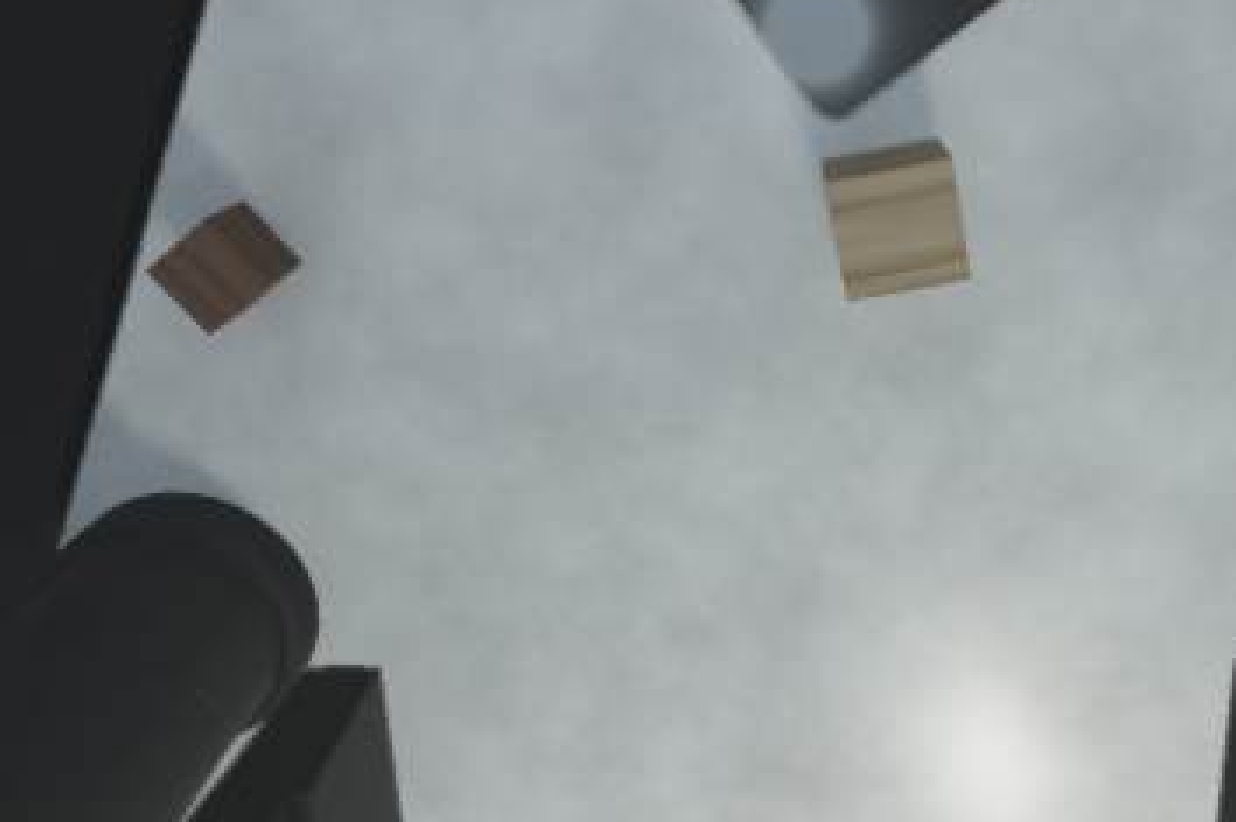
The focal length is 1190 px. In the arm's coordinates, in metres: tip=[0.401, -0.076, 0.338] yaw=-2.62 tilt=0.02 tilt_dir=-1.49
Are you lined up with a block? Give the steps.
Block: at (898, 218)
Spot straight below the gripper: (789, 164)
Offset right in the image ≈ 0.031 m
Offset up in the image ≈ -0.010 m
Image right, in the arm's axes = (cos(yaw), sin(yaw)) = (cos(-2.62), sin(-2.62)) = (-0.867, -0.498)
Image up, in the arm's axes = (-sin(yaw), cos(yaw)) = (0.498, -0.867)
Move = offset right * image right + offset up * image up = 0.031 * (-0.867, -0.498) + (-0.010) * (0.498, -0.867) = (-0.032, -0.007) m
New position = tip + move = (0.401, -0.076) + (-0.032, -0.007) = (0.369, -0.083) m
Distance to move = sqrt((-0.032)^2 + (-0.007)^2) = 0.033 m
Lined up (within 0.02 m)? 0.033 >= 0.02, so no
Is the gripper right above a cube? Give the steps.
Cube: at (222, 267)
Spot straight below the gripper: (789, 164)
Offset right in the image ≈ -0.173 m
Offset up in the image ≈ -0.024 m
Image right, in the arm's axes = (cos(yaw), sin(yaw)) = (cos(-2.62), sin(-2.62)) = (-0.867, -0.498)
Image up, in the arm's axes = (-sin(yaw), cos(yaw)) = (0.498, -0.867)
Move = offset right * image right + offset up * image up = -0.173 * (-0.867, -0.498) + (-0.024) * (0.498, -0.867) = (0.138, 0.107) m
New position = tip + move = (0.401, -0.076) + (0.138, 0.107) = (0.539, 0.031) m
Distance to move = sqrt(0.138^2 + 0.107^2) = 0.175 m
Lined up (within 0.02 m)? 0.175 >= 0.02, so no
